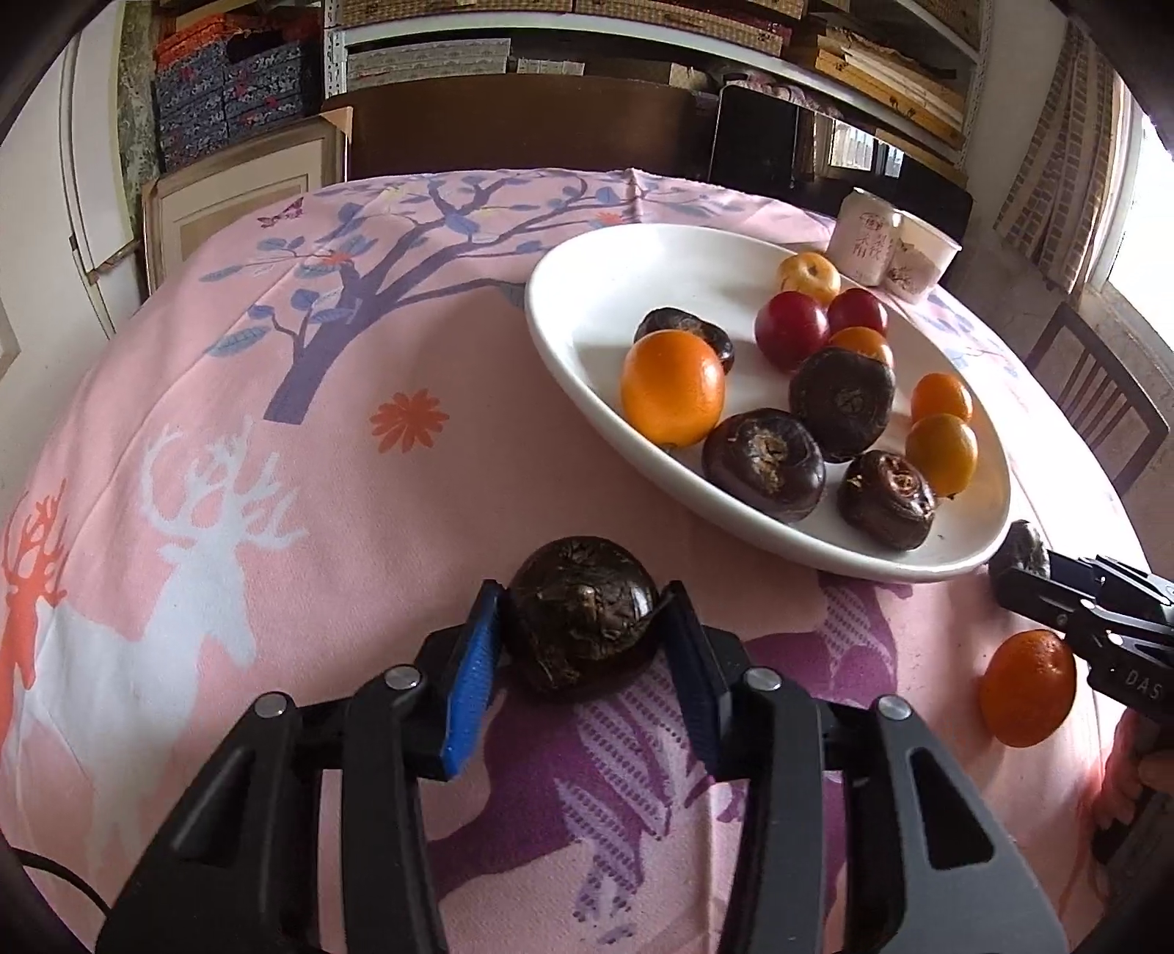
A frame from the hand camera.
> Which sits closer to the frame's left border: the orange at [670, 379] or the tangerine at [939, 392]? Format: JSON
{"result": "the orange"}
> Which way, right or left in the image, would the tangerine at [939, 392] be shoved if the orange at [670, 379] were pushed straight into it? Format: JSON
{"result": "right"}
